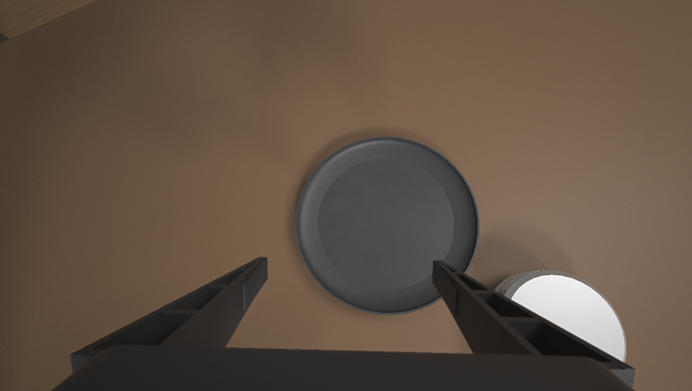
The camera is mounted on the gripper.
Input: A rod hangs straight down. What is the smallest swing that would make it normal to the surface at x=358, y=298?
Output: 23 degrees
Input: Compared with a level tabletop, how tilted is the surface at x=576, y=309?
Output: 0 degrees
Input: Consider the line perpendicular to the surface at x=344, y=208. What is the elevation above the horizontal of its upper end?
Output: 90 degrees
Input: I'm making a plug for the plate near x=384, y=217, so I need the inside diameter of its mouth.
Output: 17 centimetres
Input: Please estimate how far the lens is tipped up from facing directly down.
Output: 19 degrees
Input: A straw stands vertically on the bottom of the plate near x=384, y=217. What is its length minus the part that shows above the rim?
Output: 1 centimetre
